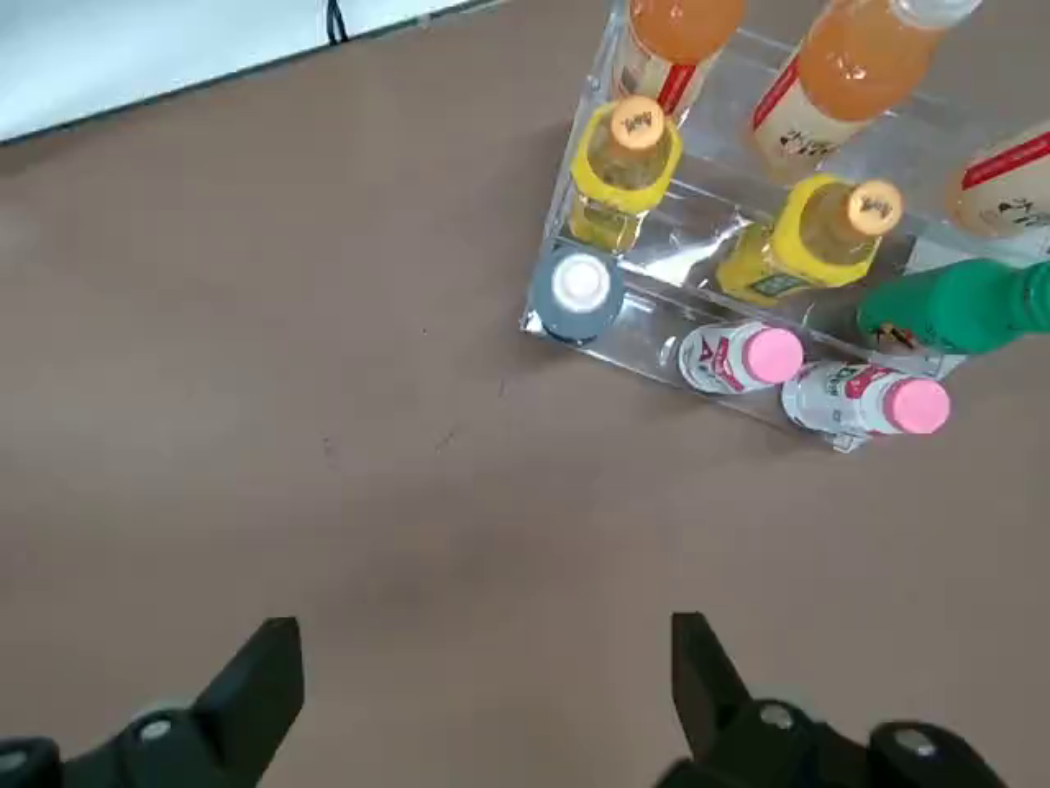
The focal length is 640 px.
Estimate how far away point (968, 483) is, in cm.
64.3
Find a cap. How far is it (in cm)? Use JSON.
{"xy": [775, 348], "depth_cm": 44.6}
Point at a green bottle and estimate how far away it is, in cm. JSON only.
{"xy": [972, 304], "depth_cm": 40.9}
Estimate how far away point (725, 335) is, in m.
0.504
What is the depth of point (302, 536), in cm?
67.6
